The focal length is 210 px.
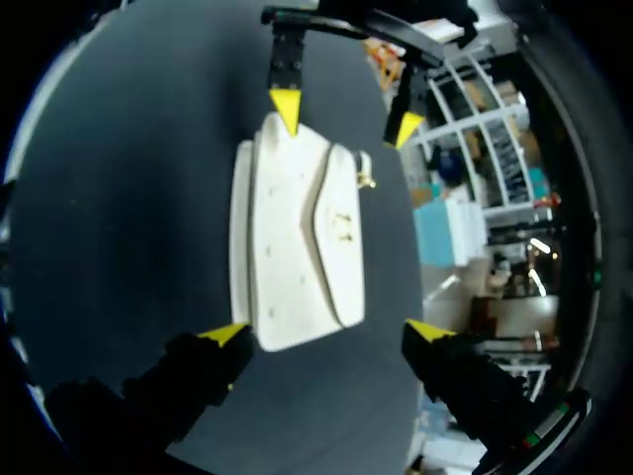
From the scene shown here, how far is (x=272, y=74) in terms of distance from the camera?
0.099 m

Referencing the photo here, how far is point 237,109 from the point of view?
0.644 feet

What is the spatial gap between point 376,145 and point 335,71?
7.65 inches

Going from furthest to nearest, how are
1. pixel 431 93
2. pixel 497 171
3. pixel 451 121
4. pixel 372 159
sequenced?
1. pixel 431 93
2. pixel 451 121
3. pixel 497 171
4. pixel 372 159

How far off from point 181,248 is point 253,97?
0.205m

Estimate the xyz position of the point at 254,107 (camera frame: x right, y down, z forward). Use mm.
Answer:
(-90, -174, 212)

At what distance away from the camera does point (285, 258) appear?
0.163m

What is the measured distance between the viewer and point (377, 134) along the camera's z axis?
0.394 m

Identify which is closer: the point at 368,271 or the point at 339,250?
the point at 339,250

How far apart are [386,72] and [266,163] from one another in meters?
3.314

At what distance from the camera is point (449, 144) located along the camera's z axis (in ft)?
8.060

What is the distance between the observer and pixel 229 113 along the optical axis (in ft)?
0.624

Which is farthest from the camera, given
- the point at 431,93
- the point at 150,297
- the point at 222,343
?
the point at 431,93

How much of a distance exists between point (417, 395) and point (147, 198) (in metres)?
0.676

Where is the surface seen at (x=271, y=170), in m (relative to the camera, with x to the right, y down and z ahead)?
(-0.045, -0.061, 0.159)

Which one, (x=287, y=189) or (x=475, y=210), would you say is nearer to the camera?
(x=287, y=189)

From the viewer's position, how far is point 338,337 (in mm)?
266

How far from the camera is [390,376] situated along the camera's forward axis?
0.342 meters

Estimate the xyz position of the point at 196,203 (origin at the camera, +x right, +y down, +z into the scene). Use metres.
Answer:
(-0.121, -0.040, 0.167)

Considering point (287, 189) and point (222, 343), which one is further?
point (287, 189)

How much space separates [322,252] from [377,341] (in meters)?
0.224

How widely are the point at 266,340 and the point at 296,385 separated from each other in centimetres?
12.1

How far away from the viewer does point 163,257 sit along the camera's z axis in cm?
14.3
